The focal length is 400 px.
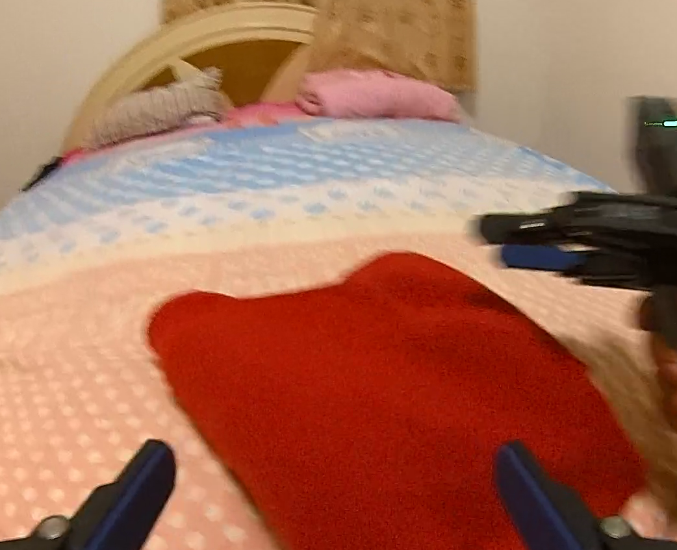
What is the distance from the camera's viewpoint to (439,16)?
165.4 cm

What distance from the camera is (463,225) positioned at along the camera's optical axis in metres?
0.521

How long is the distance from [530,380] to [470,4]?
84.72 inches

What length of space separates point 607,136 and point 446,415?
6.744 feet

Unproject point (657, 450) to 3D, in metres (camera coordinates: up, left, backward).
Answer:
(-0.111, -0.223, -0.189)

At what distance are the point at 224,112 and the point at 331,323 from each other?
163.3cm

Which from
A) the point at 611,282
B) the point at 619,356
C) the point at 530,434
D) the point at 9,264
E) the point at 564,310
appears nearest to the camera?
the point at 530,434

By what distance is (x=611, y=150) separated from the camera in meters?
1.572

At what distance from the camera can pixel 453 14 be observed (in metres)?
1.658

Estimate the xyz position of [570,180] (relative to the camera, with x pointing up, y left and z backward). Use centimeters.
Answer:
(23.3, -52.6, -78.8)

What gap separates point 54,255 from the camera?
47.9cm

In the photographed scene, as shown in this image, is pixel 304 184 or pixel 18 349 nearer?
pixel 18 349

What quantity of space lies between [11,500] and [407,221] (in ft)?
1.713

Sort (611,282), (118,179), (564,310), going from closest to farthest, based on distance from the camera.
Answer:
1. (611,282)
2. (564,310)
3. (118,179)

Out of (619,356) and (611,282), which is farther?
(619,356)

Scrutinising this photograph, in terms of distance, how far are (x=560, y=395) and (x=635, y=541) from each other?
0.485ft

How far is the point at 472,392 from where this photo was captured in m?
0.193

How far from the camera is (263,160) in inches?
33.01

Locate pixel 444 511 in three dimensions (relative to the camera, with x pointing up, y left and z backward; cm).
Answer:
(-9.5, -4.4, -13.8)

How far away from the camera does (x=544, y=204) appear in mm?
607

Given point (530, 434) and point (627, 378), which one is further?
point (627, 378)

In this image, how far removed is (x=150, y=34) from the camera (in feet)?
4.947

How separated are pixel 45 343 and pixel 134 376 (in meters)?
0.135
